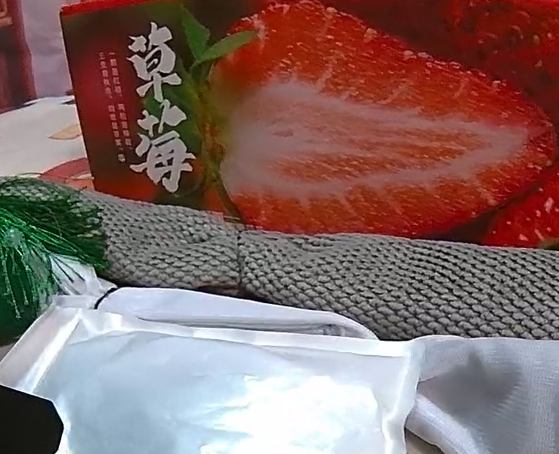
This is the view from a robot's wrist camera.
Prompt: Depth check: which is nearer the camera, the grey knitted cloth seen at 365,285 or the tall red strawberry box seen at 388,116?
Response: The grey knitted cloth

Prompt: In this image, is the point at 428,41 over 9.3 centimetres away from the camera? (yes/no)
Response: Yes

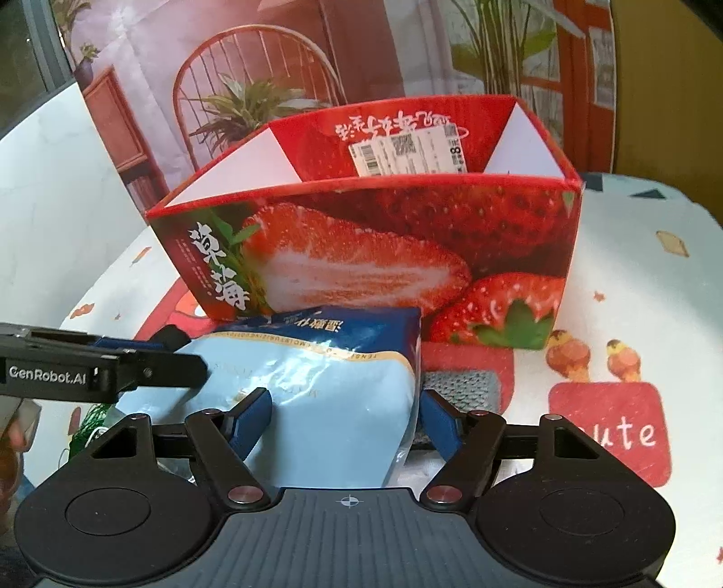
Prompt: Depth check: which is nearer the camera, the point at 361,161 or the point at 88,398?
Response: The point at 88,398

Prompt: In this image, is the point at 91,256 over 55 centimetres away from the camera? (yes/no)
Response: Yes

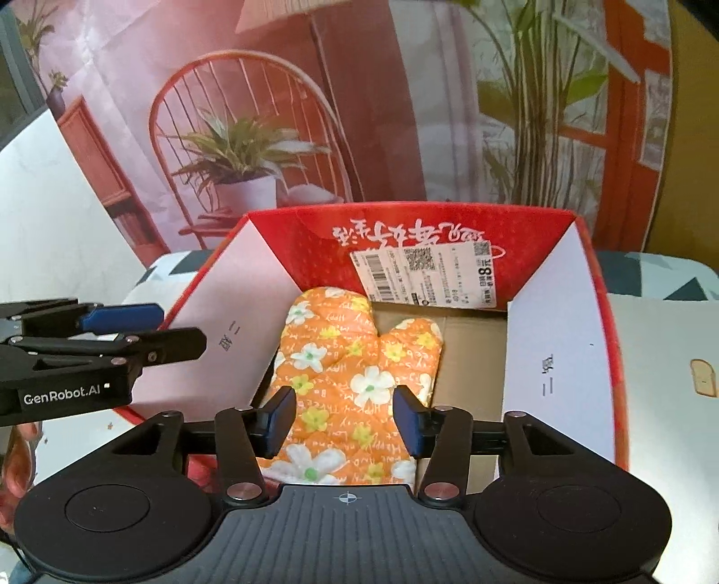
Prompt: Depth check: which is nearer the camera, the box seen at 315,252 or the point at 487,413?
Response: The point at 487,413

Prompt: In this image, is the point at 375,272 over 15 centimetres away from the camera? (yes/no)
Response: Yes

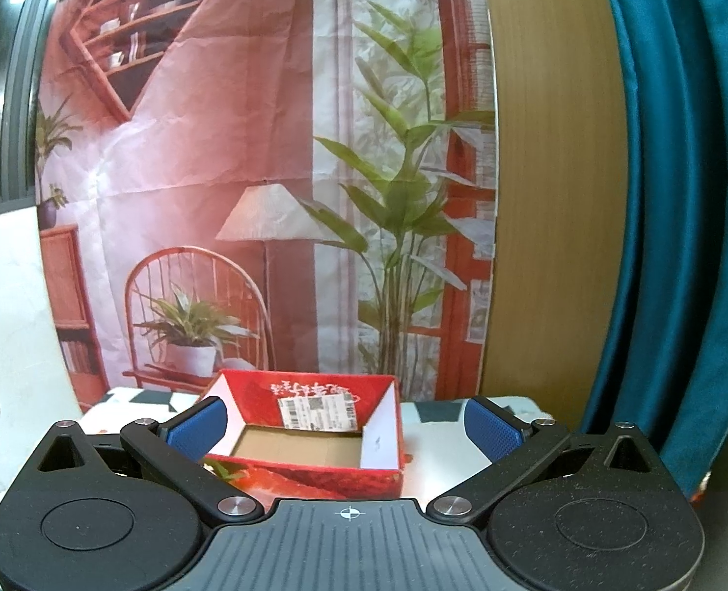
Prompt: Depth check: which is nearer the camera, the point at 641,239 or the point at 439,310?
Response: The point at 641,239

Prompt: In this image, is the point at 420,292 over 200 centimetres away from the camera? (yes/no)
Response: No

